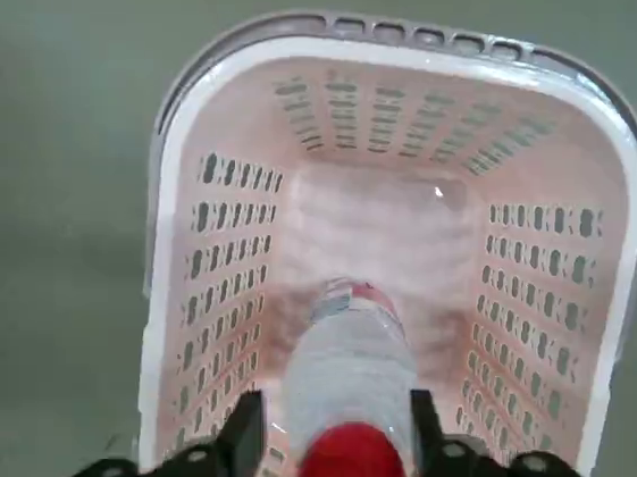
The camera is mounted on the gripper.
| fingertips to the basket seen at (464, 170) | Right by 8.1 cm, up by 9.4 cm, forward by 17.4 cm. |
